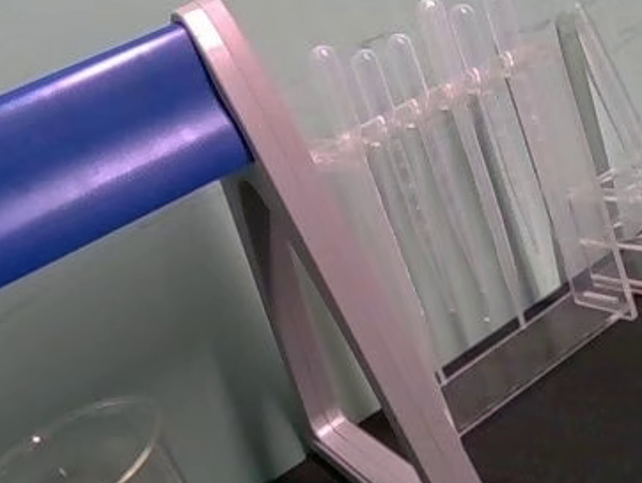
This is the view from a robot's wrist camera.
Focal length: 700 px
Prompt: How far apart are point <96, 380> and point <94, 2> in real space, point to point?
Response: Looks like 21.1 cm.

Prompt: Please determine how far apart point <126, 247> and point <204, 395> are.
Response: About 10.3 cm apart.

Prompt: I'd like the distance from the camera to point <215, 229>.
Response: Point <215, 229> sits about 39.6 cm away.

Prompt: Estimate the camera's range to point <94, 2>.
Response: Around 37.0 cm.

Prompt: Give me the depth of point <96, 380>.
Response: Roughly 39.0 cm from the viewpoint.

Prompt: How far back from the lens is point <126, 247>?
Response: It's roughly 37.7 cm from the lens.

